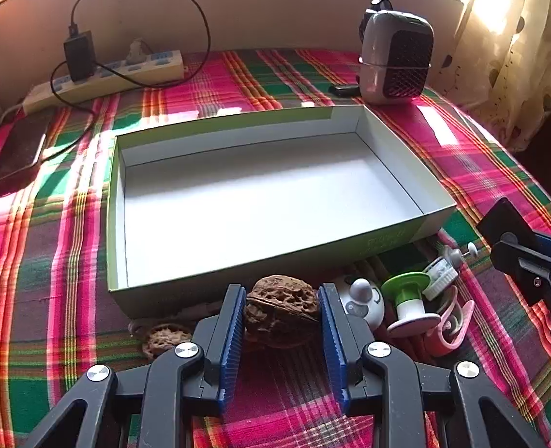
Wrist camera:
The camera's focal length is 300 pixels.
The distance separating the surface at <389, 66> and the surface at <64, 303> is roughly 404mm.
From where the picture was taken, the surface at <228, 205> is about 223mm away.
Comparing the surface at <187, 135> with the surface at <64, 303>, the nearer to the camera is the surface at <64, 303>.
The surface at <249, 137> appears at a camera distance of 267mm.
